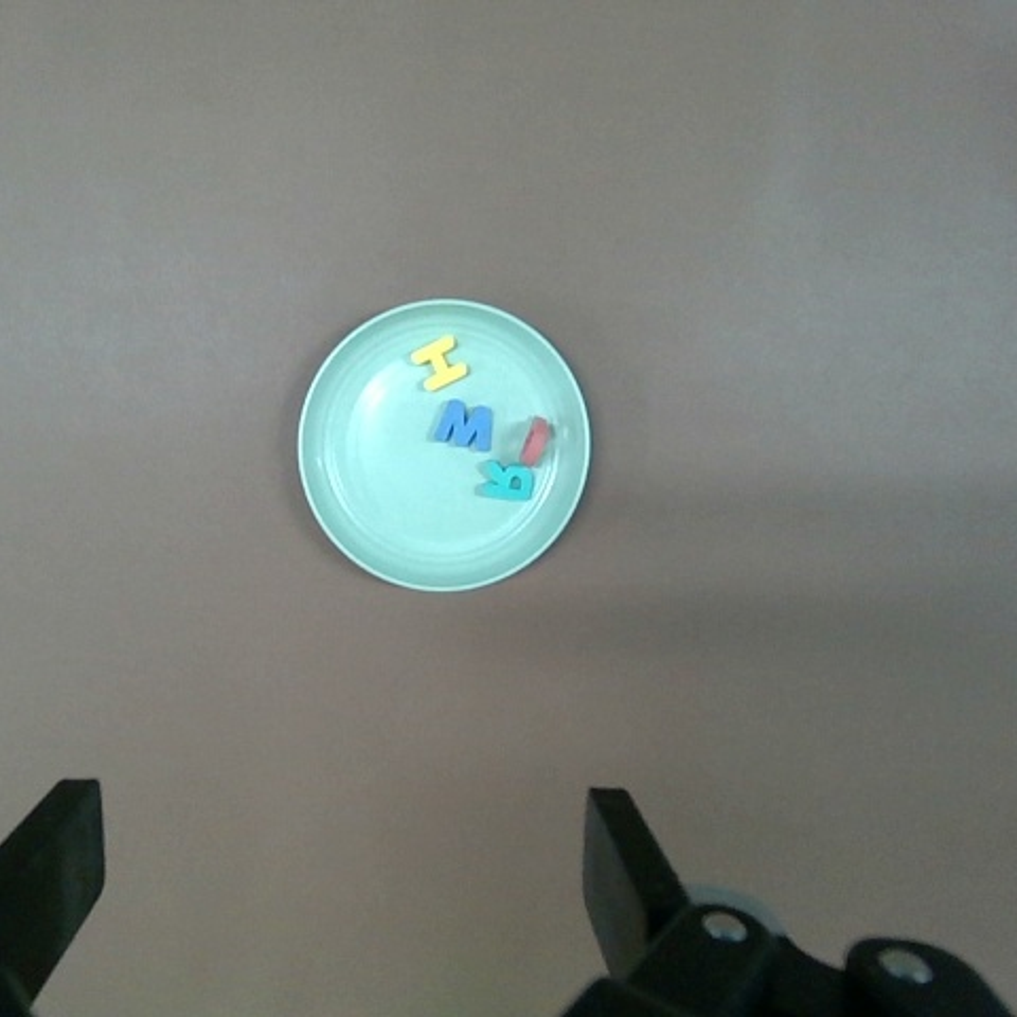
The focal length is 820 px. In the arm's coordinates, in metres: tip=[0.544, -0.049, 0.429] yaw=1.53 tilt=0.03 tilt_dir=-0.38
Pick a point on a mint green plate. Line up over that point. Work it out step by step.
Mint green plate: at (369, 488)
Where the gripper would land: (388, 537)
Offset right in the image ~ -0.012 m
Offset up in the image ~ 0.036 m
Image right, in the arm's axes = (cos(yaw), sin(yaw)) = (cos(1.53), sin(1.53)) = (0.041, 0.999)
Image up, in the arm's axes = (-sin(yaw), cos(yaw)) = (-0.999, 0.041)
Move = offset right * image right + offset up * image up = -0.012 * (0.041, 0.999) + 0.036 * (-0.999, 0.041) = (-0.036, -0.011) m
Goal = tip + move = (0.544, -0.049) + (-0.036, -0.011) = (0.508, -0.060) m
Distance to move = sqrt((-0.036)**2 + (-0.011)**2) = 0.038 m
Already lined up (within 0.02 m)? 0.038 >= 0.02, so no
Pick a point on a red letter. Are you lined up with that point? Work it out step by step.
Red letter: at (537, 439)
Where the gripper would land: (388, 537)
Offset right in the image ~ 0.106 m
Offset up in the image ~ 0.068 m
Image right, in the arm's axes = (cos(yaw), sin(yaw)) = (cos(1.53), sin(1.53)) = (0.041, 0.999)
Image up, in the arm's axes = (-sin(yaw), cos(yaw)) = (-0.999, 0.041)
Move = offset right * image right + offset up * image up = 0.106 * (0.041, 0.999) + 0.068 * (-0.999, 0.041) = (-0.064, 0.109) m
Goal = tip + move = (0.544, -0.049) + (-0.064, 0.109) = (0.480, 0.060) m
Distance to move = sqrt((-0.064)**2 + 0.109**2) = 0.126 m
Lined up (within 0.02 m)? 0.126 >= 0.02, so no
